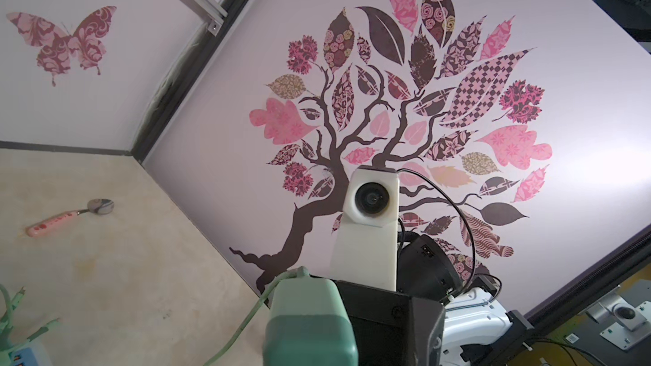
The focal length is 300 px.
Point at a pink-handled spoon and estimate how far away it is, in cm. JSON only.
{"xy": [101, 206], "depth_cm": 60.7}
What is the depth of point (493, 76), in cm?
68.4
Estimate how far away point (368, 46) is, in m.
0.740
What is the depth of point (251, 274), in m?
0.911
